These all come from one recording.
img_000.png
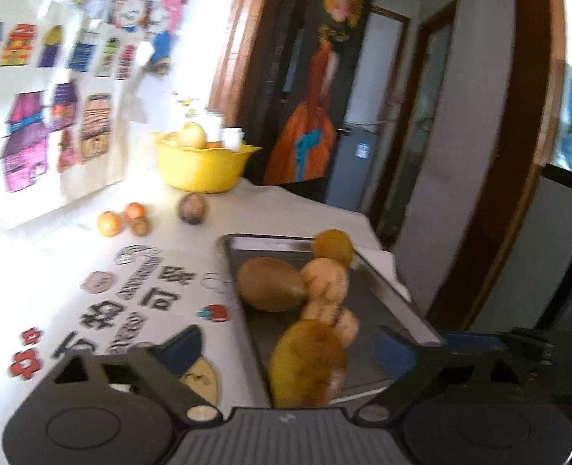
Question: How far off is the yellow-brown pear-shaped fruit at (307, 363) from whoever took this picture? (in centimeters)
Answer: 16 cm

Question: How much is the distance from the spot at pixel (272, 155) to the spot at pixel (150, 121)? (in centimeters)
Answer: 53 cm

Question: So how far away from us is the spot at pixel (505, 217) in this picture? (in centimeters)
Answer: 72 cm

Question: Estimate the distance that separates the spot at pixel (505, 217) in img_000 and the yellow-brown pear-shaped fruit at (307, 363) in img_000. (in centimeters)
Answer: 88 cm

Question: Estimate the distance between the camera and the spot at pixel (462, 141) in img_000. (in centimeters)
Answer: 116 cm

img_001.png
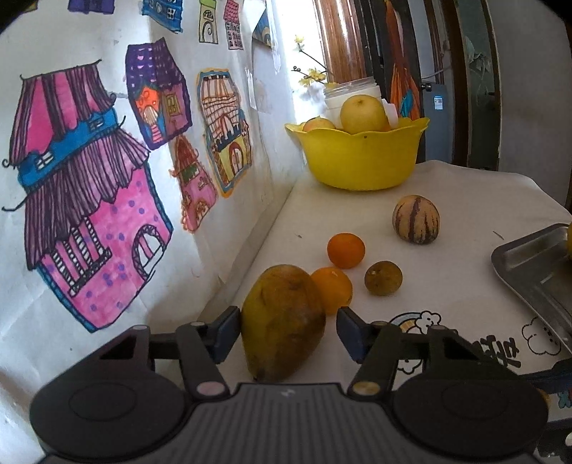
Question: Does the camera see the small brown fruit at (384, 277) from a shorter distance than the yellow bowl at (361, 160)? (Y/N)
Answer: Y

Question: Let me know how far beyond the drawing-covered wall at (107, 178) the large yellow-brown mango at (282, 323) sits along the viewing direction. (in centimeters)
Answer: 4 cm

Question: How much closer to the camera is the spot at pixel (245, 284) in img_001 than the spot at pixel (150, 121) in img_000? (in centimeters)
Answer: 28 cm

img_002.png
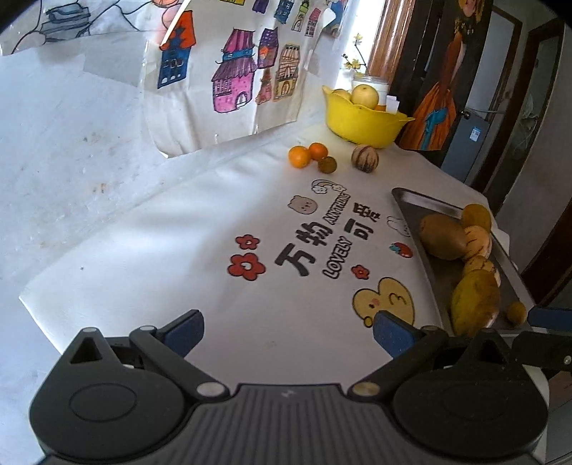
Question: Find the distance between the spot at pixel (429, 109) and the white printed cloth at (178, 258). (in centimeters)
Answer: 112 cm

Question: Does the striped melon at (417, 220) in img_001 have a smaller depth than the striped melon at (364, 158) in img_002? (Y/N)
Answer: Y

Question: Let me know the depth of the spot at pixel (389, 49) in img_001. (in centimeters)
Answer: 65 cm

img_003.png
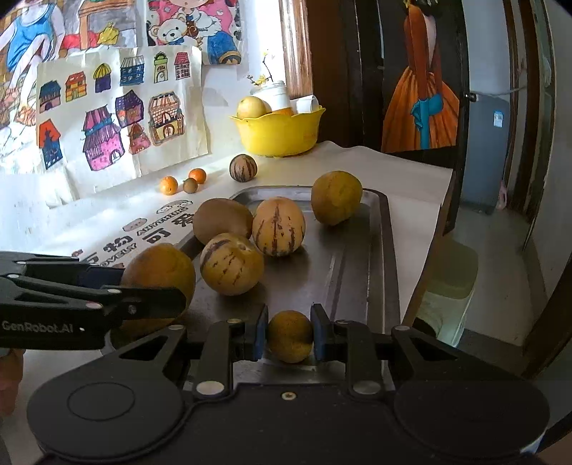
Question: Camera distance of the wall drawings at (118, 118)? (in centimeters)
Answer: 36 cm

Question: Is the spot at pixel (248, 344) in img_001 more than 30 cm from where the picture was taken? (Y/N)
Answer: N

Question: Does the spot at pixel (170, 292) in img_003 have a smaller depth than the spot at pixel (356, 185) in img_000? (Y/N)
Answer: Y

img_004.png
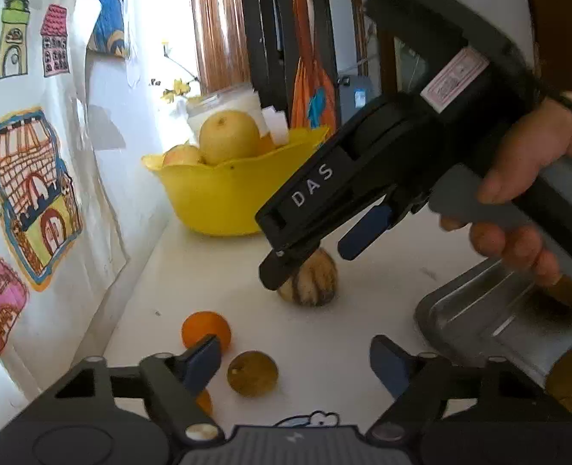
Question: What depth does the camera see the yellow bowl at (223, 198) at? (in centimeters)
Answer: 30 cm

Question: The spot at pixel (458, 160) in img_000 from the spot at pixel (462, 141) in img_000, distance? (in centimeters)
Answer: 9 cm

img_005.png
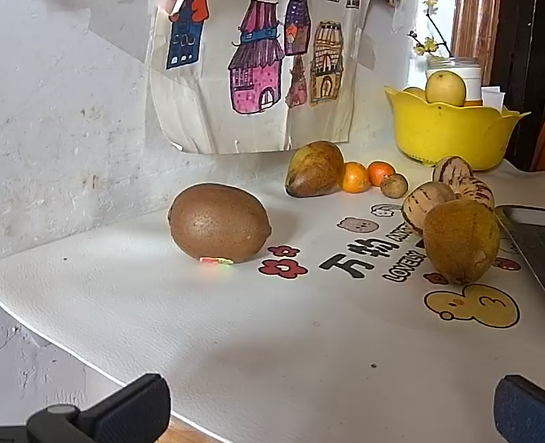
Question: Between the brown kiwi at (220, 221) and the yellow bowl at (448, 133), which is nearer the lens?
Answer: the brown kiwi

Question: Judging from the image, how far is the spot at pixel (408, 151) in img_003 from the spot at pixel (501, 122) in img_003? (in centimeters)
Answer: 103 cm

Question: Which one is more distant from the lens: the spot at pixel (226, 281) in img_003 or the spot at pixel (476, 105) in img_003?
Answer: the spot at pixel (476, 105) in img_003

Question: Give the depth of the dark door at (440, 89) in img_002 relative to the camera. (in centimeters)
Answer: 84 cm

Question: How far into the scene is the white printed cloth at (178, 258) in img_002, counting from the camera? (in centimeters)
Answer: 20 cm

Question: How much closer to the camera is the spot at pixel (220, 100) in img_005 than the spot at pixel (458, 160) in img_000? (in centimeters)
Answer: 75 cm

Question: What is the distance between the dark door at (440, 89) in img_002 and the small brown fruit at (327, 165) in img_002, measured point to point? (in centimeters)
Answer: 93 cm

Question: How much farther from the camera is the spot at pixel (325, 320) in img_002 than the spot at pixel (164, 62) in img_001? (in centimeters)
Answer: 8 cm

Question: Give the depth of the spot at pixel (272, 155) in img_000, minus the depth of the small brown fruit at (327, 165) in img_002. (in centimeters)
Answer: 61 cm

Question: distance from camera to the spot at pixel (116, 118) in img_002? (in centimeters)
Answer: 17 cm

